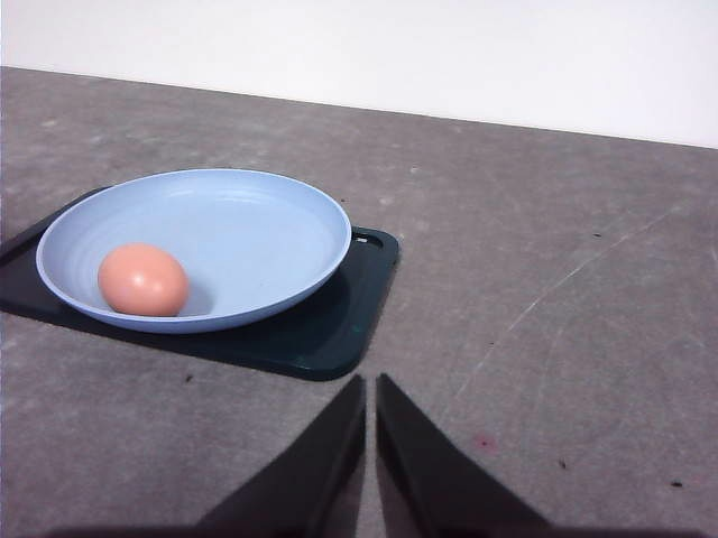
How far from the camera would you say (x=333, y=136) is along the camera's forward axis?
0.610 metres

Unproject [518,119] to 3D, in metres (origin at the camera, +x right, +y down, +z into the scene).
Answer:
(0.202, -0.199, 0.684)

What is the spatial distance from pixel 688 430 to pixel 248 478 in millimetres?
225

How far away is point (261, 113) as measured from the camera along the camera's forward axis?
663mm

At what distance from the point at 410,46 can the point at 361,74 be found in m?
0.074

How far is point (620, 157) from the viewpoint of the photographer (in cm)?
60.6

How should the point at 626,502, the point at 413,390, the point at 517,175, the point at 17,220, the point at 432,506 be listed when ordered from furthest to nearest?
the point at 517,175 > the point at 17,220 > the point at 413,390 > the point at 626,502 > the point at 432,506

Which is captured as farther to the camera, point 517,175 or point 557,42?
point 557,42

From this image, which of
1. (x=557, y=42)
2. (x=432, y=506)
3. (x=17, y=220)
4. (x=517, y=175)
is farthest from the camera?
(x=557, y=42)

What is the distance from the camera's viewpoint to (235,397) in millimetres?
267

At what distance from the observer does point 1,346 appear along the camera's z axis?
287mm

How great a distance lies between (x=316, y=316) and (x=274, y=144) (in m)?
0.319

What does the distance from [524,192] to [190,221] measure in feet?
1.040

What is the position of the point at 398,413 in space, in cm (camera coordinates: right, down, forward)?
(0.6, 2.9, 10.1)

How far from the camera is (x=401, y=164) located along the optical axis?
1.806ft

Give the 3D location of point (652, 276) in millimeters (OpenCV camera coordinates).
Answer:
(217, 7, 391)

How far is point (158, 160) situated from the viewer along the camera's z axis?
517mm

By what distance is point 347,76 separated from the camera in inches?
27.41

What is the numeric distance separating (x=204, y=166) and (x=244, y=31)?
279 millimetres

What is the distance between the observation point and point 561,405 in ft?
0.907

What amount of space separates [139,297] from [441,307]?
0.185 meters

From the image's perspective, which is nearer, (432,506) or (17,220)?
(432,506)

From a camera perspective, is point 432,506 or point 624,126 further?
point 624,126
